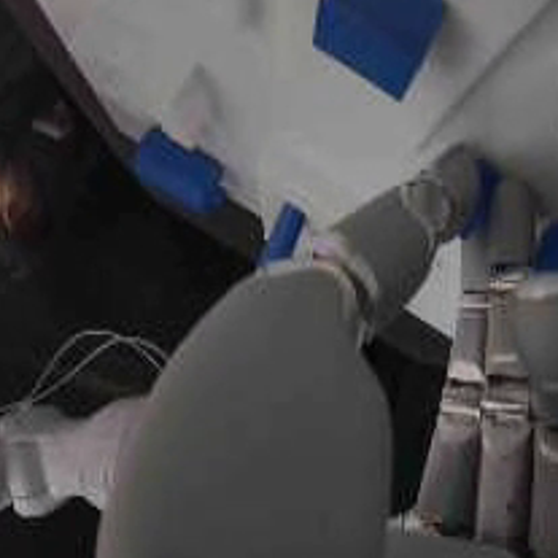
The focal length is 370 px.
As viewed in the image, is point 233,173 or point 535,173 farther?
point 233,173

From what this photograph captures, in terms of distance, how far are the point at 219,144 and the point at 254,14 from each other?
0.402 feet

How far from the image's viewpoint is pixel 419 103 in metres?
0.093

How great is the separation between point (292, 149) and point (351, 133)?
0.147 feet

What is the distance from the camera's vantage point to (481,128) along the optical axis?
0.092 m

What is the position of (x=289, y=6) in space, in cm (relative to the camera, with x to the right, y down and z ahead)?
(-0.1, -6.2, 9.7)

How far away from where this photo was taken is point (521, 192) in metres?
0.097

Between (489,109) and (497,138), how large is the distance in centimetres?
1.0

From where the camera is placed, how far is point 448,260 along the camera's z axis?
17.9 cm

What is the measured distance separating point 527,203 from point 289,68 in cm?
8.8

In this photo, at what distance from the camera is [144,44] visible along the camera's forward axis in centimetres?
16.6

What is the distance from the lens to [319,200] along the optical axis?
0.192 meters

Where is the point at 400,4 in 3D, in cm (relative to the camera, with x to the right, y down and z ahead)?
(2.0, -4.4, 6.2)

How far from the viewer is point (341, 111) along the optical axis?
12.4 cm

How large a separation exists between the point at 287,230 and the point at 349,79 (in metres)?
0.107

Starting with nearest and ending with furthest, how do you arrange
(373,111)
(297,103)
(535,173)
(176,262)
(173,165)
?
(535,173) < (373,111) < (297,103) < (173,165) < (176,262)

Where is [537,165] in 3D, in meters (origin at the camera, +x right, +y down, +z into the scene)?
(0.073, -0.029, 0.087)

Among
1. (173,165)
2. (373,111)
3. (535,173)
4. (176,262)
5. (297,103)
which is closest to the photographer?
(535,173)

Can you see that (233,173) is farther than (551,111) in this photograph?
Yes

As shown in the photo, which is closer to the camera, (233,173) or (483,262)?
(483,262)

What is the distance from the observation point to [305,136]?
0.508 feet

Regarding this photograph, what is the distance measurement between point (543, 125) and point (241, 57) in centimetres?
11.0

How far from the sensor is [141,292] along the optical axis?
0.684 meters
